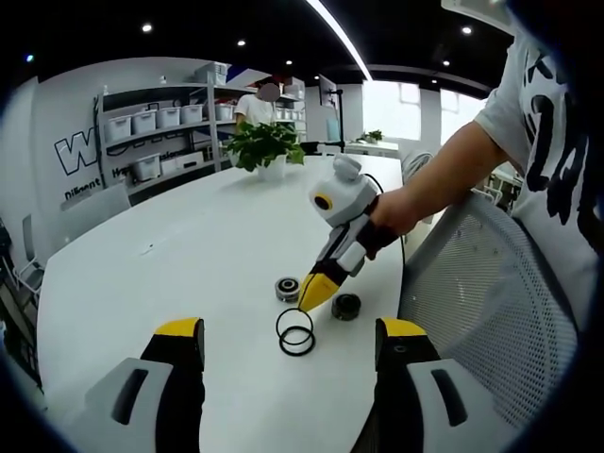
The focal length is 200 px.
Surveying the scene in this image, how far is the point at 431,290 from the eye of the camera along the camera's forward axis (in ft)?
0.84

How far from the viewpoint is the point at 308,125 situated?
5176 mm

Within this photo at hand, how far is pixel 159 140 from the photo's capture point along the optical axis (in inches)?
80.59

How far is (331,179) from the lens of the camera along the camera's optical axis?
9.49 inches

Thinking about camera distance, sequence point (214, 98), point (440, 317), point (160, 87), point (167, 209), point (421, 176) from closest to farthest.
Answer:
point (440, 317)
point (421, 176)
point (167, 209)
point (160, 87)
point (214, 98)

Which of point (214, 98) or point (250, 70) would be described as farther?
point (250, 70)

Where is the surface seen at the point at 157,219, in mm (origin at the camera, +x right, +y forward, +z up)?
(-529, 619, 40)

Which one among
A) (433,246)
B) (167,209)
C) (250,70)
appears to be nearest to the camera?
(433,246)

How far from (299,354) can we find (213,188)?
2.946ft

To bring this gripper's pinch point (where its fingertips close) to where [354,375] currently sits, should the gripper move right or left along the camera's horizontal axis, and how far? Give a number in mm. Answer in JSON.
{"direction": "right", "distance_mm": 63}

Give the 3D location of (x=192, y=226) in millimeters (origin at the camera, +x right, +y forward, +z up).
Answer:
(-315, 544, 9)

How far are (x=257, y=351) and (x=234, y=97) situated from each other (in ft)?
12.10

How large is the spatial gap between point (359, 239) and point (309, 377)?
17.2 centimetres

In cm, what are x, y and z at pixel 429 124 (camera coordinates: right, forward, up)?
(353.2, 392.9, 283.4)

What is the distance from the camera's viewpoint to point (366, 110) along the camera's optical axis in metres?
4.57

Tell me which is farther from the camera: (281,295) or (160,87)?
(160,87)

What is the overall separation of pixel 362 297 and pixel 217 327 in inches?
8.89

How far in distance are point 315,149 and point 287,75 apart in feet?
11.79

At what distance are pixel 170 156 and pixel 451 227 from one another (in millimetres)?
3074

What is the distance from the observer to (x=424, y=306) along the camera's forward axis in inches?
9.89

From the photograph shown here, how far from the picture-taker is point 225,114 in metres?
2.32

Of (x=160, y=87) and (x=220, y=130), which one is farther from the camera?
(x=220, y=130)

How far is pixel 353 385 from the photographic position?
0.17m

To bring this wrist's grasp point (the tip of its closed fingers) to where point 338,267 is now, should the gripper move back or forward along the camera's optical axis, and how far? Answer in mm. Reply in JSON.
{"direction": "forward", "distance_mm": 99}

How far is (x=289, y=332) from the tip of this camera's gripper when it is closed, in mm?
152

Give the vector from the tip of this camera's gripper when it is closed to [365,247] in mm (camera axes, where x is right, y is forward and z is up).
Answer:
(75, 106, 38)

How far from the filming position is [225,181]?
1010 mm
